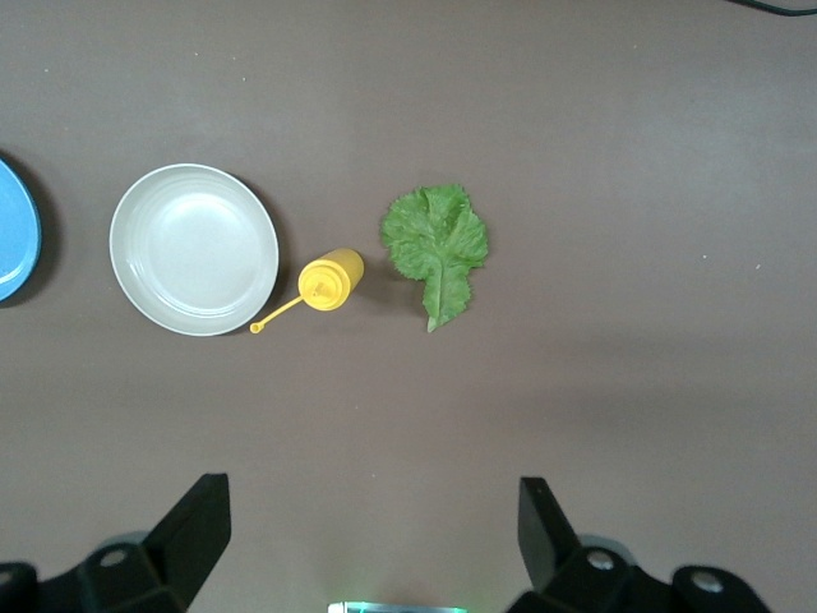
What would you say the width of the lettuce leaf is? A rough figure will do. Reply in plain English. Best guess: 11 cm.
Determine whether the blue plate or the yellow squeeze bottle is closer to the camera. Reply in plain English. Closer: the yellow squeeze bottle
